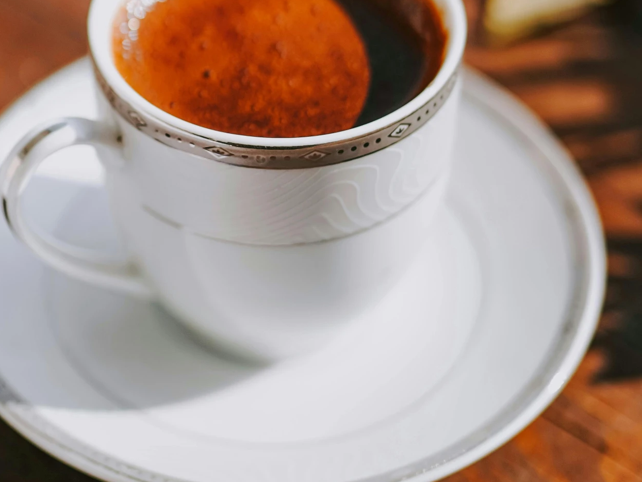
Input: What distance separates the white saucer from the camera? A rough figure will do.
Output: 26 cm
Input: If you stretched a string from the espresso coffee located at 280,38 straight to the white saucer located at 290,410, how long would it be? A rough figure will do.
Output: 6 cm
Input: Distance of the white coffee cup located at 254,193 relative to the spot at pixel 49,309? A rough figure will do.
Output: 5 cm
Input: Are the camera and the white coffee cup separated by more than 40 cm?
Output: no
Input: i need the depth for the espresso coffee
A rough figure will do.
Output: 27 cm
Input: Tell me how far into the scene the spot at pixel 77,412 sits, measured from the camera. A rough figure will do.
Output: 25 cm
